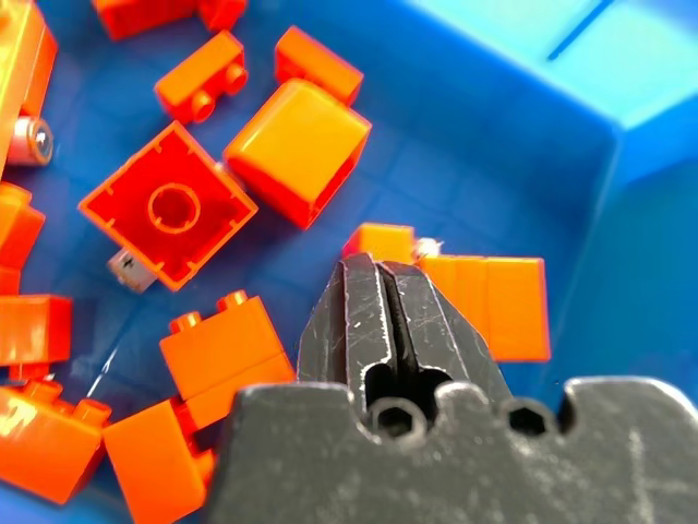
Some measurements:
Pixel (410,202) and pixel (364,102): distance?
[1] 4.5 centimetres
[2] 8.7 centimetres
1
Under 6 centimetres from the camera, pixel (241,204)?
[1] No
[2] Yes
1
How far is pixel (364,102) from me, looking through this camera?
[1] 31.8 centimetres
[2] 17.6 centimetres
2
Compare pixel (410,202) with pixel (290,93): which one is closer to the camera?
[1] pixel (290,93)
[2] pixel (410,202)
1
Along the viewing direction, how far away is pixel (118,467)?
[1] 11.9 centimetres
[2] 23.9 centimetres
1
